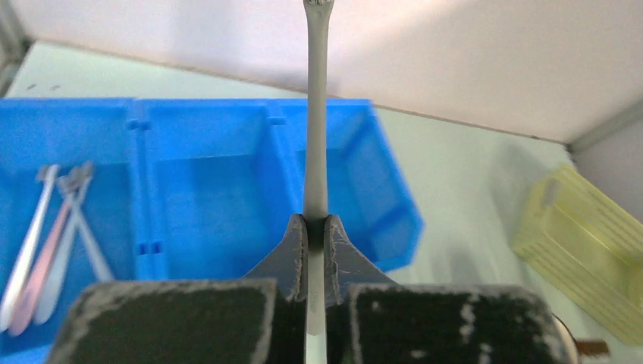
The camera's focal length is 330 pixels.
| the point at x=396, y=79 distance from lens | 24.6in |
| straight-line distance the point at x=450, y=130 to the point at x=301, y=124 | 15.3in |
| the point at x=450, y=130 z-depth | 27.9in |
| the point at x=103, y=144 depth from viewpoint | 15.3in |
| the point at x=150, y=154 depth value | 13.1in |
